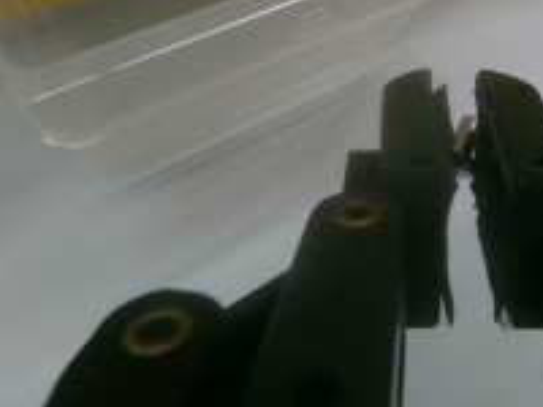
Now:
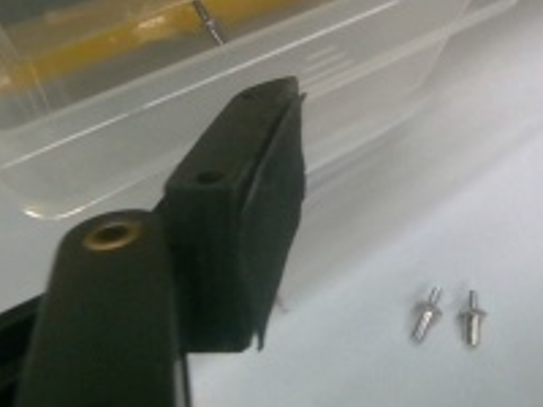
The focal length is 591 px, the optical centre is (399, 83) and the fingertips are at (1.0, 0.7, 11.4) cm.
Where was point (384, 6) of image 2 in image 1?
out of view
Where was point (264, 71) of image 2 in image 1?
[262, 27]
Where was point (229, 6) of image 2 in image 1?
out of view
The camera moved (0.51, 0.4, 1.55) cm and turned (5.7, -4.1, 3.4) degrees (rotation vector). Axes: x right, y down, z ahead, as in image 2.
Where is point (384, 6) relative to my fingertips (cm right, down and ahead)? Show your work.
Match in image 1: out of view, so can't triangulate
Depth by eye ≈ 12.8 cm
Right of the camera = (x - centre x) · depth / focal length = (384 - 399) · 12.8 / 591 = -0.3 cm
Down from the camera = (y - centre y) · depth / focal length = (6 - 83) · 12.8 / 591 = -1.7 cm
From the fingertips = (right, down, depth) - fingertips = (-0.3, -1.7, 12.8) - (1.0, 0.7, 11.4) = (-1.3, -2.4, 1.4) cm
Between the fingers? no
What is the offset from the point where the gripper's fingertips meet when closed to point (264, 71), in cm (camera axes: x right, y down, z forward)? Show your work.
Match in image 1: (262, 27)
Lens distortion: small
Corrected for the turn = (262, 27) rotated by (-5.7, 4.1, -3.4) degrees = (305, 93)
Disparity in x = 305 - 264 = 41 px
Pixels from centre = 305 - 399 = -94 px
Depth = (focal length · move right - pixels from centre · move ahead) / disparity = (591 · 0.51 - (-94) · 1.55) / 41 = (301.41 - (-145.7)) / 41 = 447.11 / 41 = 10.9 cm
Right of the camera = (x - centre x) · depth / focal length = (264 - 399) · 10.9 / 591 = -2.5 cm
Down from the camera = (y - centre y) · depth / focal length = (71 - 83) · 10.9 / 591 = -0.2 cm
From the fingertips = (right, down, depth) - fingertips = (-2.5, -0.2, 10.9) - (1.0, 0.7, 11.4) = (-3.5, -0.9, -0.5) cm
Between the fingers? maybe
